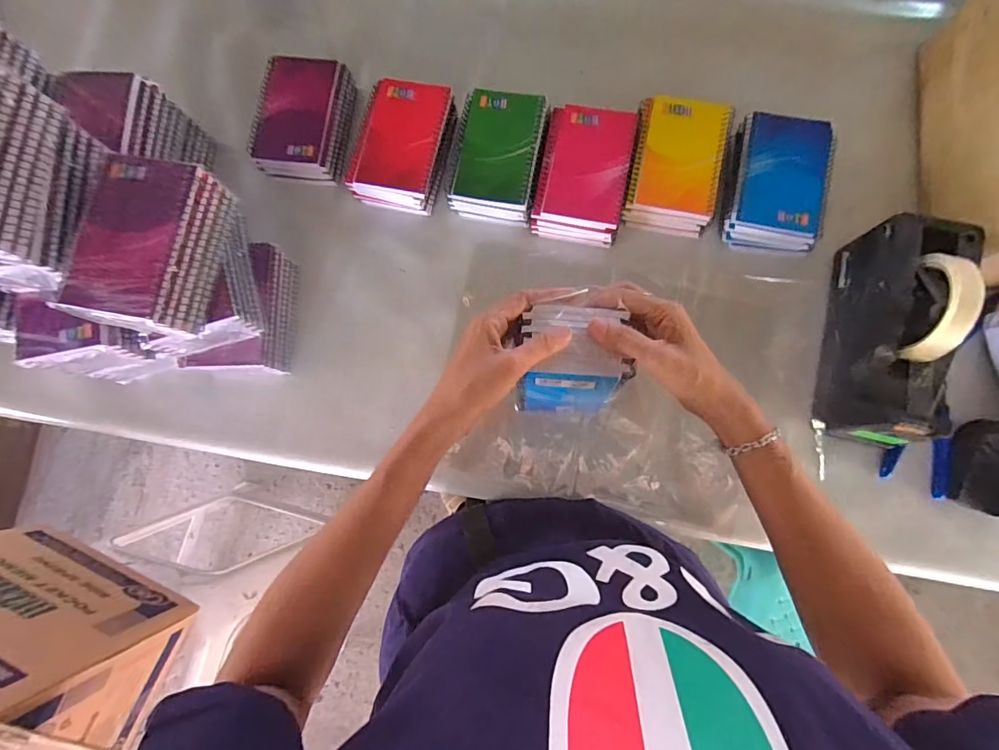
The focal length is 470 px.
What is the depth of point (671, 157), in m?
0.50
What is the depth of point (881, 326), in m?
0.40
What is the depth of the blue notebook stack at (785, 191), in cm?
51.4
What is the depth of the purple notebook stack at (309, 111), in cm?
55.2
